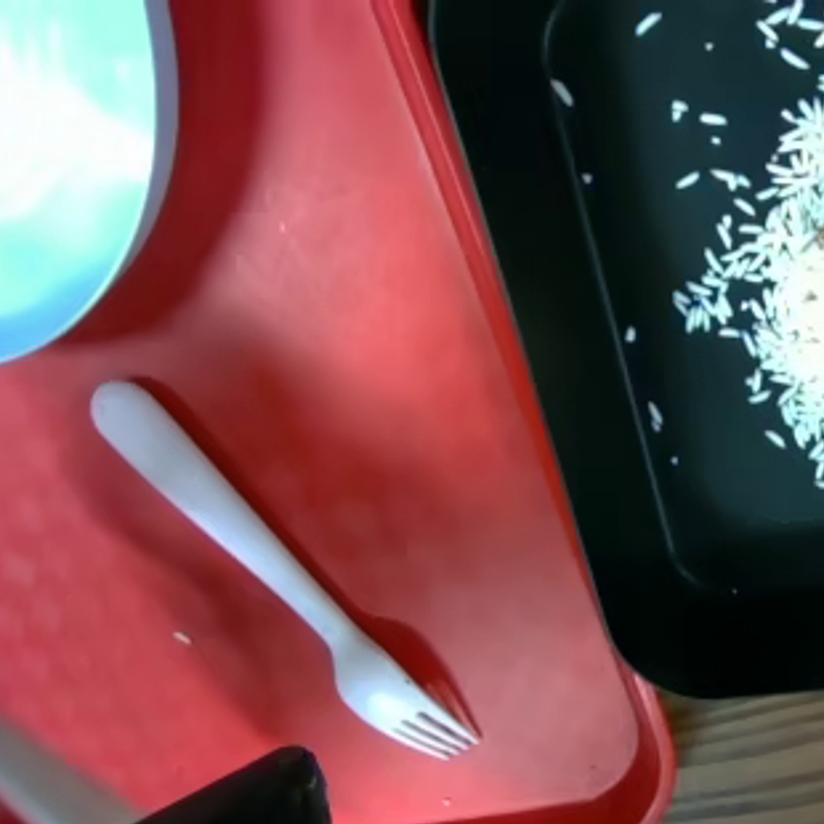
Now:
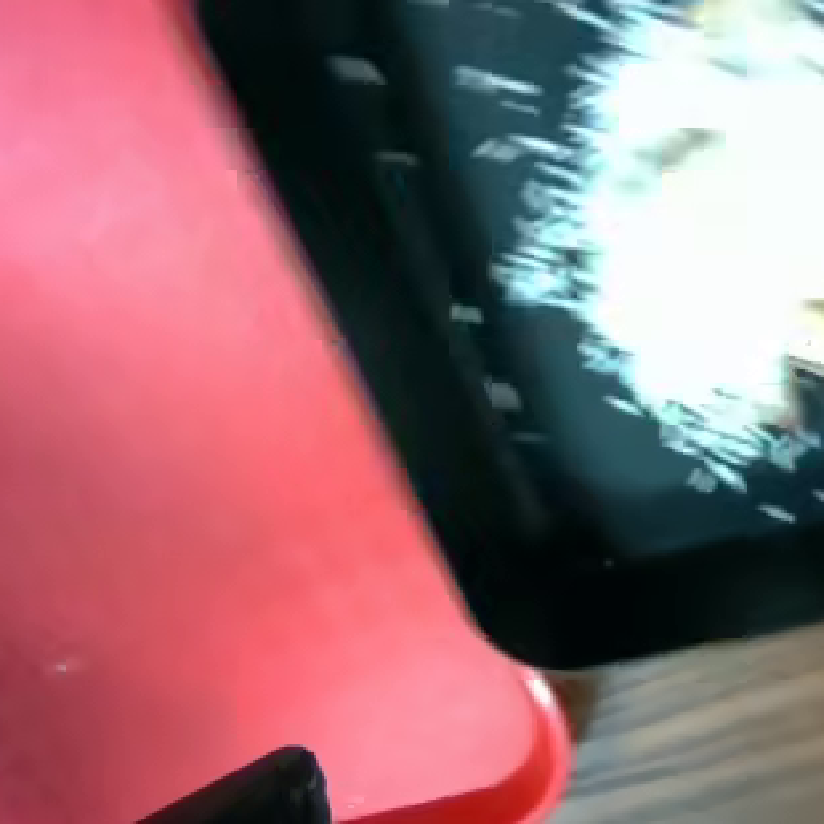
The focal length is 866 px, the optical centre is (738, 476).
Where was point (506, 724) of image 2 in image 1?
[614, 739]
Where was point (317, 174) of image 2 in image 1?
[522, 188]
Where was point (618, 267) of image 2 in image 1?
[794, 303]
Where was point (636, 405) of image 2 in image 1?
[790, 440]
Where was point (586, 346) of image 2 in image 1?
[752, 379]
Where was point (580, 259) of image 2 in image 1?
[762, 293]
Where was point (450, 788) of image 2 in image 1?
[542, 801]
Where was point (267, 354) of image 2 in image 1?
[430, 357]
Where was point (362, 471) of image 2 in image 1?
[505, 478]
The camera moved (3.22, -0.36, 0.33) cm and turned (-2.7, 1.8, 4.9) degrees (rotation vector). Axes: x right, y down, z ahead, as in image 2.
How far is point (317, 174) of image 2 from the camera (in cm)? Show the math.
In image 1: (522, 188)
Lens distortion: small
Corrected for the turn = (522, 188) rotated by (2.7, -1.8, -4.9) degrees = (463, 161)
Shift in x = 463 − 317 = 146 px
Pixels from centre = 463 − 738 = -275 px
Depth = (focal length × move right − pixels from centre × move ahead) / shift = (866 × 3.22 − (-275) × 0.33) / 146 = (2788.52 − (-90.75)) / 146 = 2879.27 / 146 = 19.7 cm
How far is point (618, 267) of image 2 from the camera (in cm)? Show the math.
In image 1: (794, 303)
Lens distortion: small
Corrected for the turn = (794, 303) rotated by (2.7, -1.8, -4.9) degrees = (750, 257)
Shift in x = 750 − 618 = 132 px
Pixels from centre = 750 − 738 = 12 px
Depth = (focal length × move right − pixels from centre × move ahead) / shift = (866 × 3.22 − 12 × 0.33) / 132 = (2788.52 − 3.96) / 132 = 2784.56 / 132 = 21.1 cm
